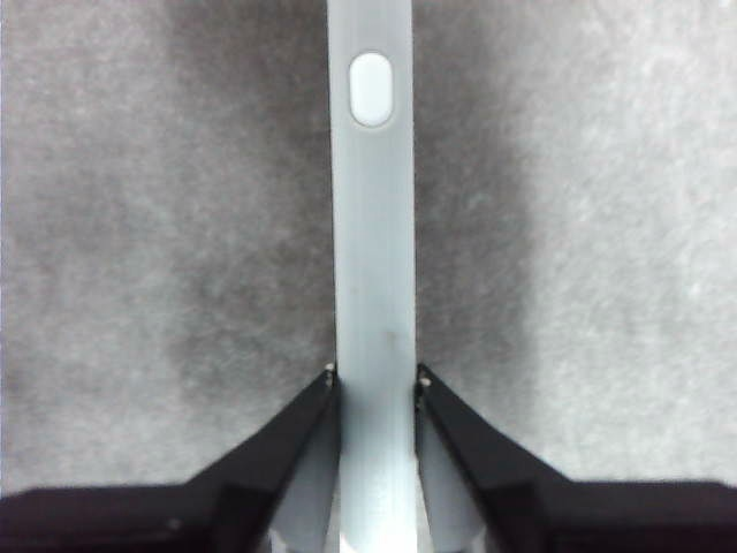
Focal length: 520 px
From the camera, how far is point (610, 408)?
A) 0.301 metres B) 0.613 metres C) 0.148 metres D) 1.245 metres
C
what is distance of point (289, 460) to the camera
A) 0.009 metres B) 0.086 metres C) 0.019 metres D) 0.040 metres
B
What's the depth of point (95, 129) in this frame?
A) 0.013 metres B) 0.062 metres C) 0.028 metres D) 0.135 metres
D
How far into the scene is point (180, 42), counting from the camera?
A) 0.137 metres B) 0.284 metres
A
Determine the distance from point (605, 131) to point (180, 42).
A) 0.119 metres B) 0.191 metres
A
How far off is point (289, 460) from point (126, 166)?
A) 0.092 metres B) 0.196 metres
A
